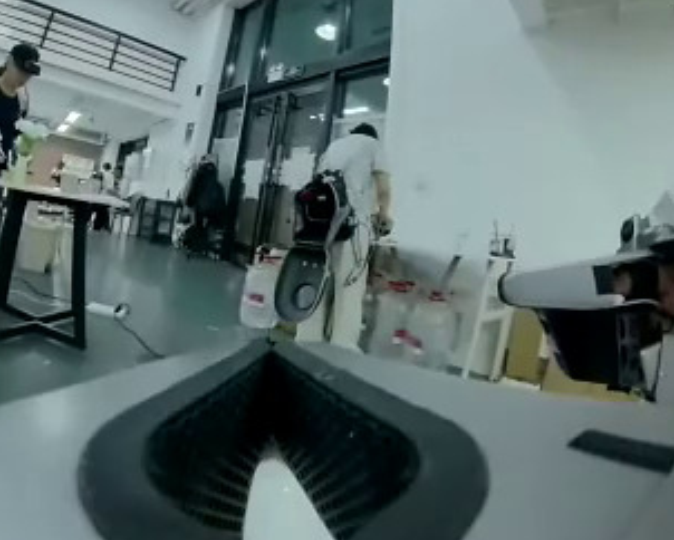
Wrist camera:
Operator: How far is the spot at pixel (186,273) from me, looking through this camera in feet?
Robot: Close to 11.6 feet.
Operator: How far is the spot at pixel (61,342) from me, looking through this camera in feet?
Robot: Close to 4.4 feet.
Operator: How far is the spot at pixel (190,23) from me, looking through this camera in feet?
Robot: Close to 16.9 feet.
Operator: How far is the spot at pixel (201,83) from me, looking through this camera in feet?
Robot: Close to 15.9 feet.
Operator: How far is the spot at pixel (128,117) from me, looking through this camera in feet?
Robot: Close to 17.4 feet.
